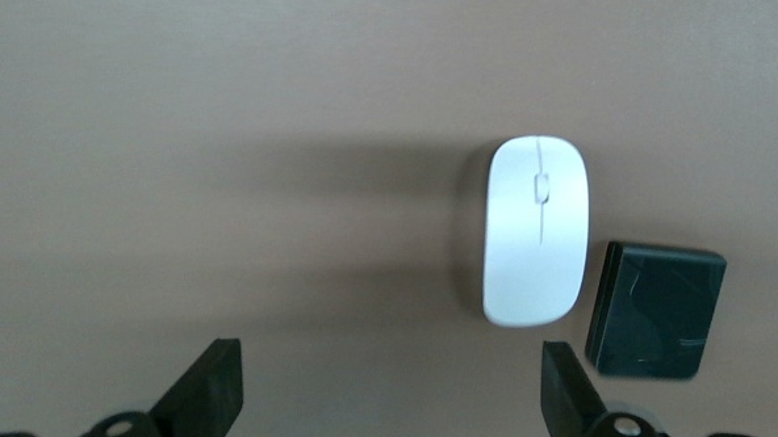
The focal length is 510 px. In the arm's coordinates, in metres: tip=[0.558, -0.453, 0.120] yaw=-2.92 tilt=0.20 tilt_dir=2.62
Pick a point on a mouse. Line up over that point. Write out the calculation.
Mouse: at (539, 197)
Going straight down, the gripper lands at: (373, 220)
Offset right in the picture ≈ 0.090 m
Offset up in the picture ≈ 0.014 m
Picture right, in the arm's axes = (cos(yaw), sin(yaw)) = (cos(-2.92), sin(-2.92)) = (-0.976, -0.220)
Picture up, in the arm's axes = (-sin(yaw), cos(yaw)) = (0.220, -0.976)
Move = offset right × picture right + offset up × picture up = 0.090 × (-0.976, -0.220) + 0.014 × (0.220, -0.976) = (-0.085, -0.033) m
Target = tip + move = (0.558, -0.453) + (-0.085, -0.033) = (0.473, -0.486) m
Distance to move = √((-0.085)² + (-0.033)²) = 0.091 m
Already lined up (within 0.02 m)? 0.091 ≥ 0.02, so no
